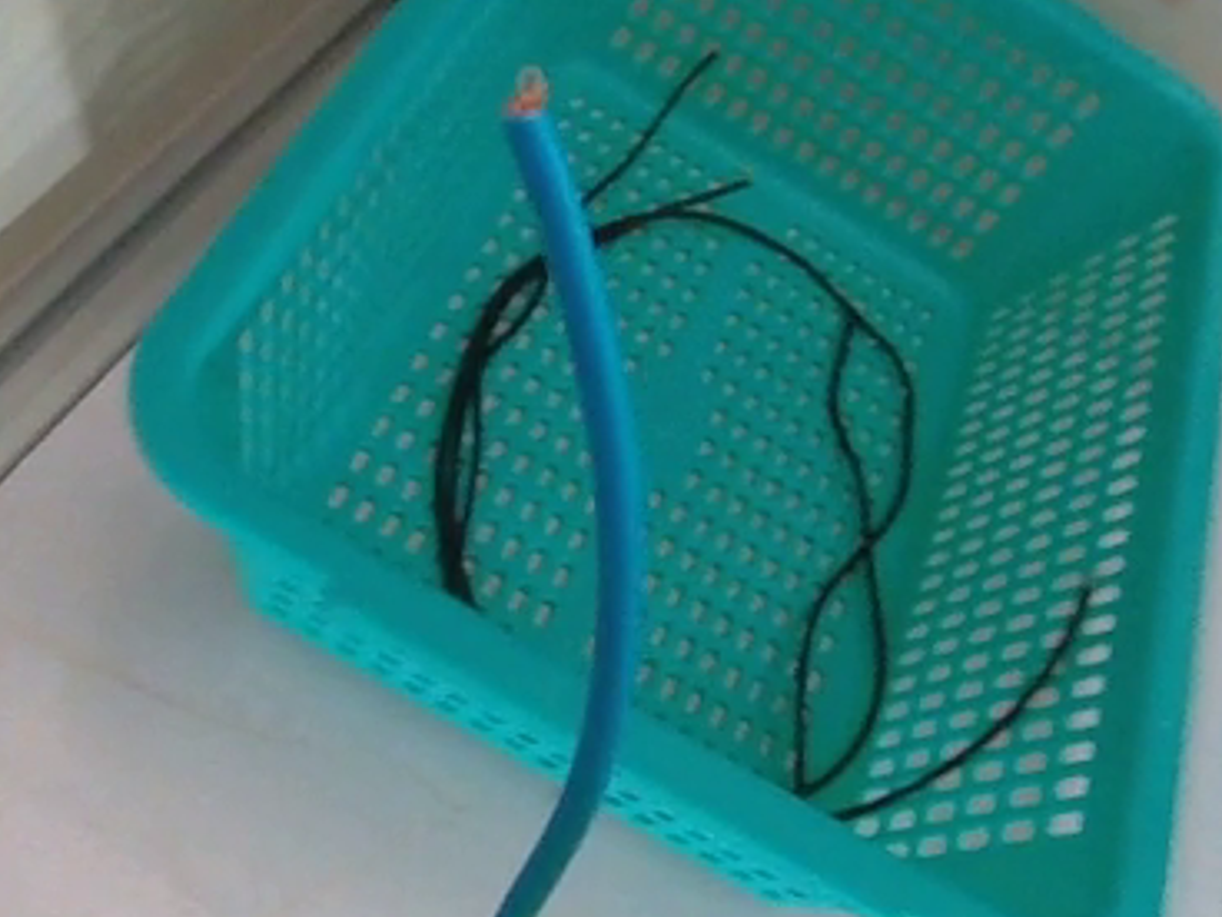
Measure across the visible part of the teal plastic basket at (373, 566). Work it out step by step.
Physical span ≈ 26.3 cm
Edges: (338, 83), (1189, 663)
Apparent span = √((1189 − 338)² + (663 − 83)²) = 1030 px
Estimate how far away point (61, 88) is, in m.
0.390
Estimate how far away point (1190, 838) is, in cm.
31.0
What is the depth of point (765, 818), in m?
0.275
